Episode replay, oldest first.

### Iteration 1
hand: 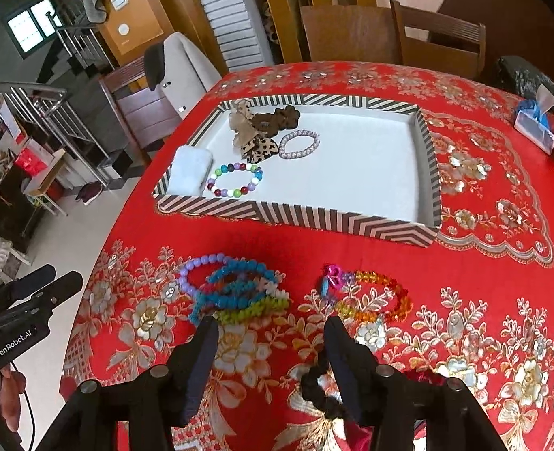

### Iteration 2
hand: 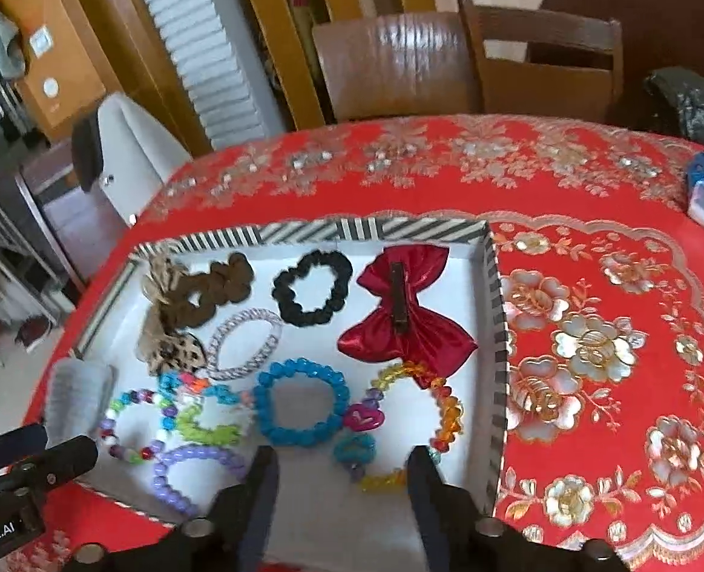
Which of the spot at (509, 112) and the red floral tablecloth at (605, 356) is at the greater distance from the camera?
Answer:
spot at (509, 112)
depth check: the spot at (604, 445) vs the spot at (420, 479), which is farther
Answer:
spot at (604, 445)
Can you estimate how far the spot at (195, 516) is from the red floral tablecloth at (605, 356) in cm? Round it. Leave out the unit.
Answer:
28
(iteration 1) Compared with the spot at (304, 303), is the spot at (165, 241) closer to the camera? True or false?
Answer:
False.
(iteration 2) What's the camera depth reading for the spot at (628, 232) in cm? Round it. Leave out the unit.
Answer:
28
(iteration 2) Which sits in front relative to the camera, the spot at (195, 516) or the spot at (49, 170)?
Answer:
spot at (195, 516)
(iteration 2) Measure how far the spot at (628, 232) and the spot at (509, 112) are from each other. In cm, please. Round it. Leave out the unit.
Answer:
58
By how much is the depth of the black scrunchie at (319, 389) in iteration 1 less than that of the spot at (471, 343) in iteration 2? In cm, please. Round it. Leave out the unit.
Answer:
5
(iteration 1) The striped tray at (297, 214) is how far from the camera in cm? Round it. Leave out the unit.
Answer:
24
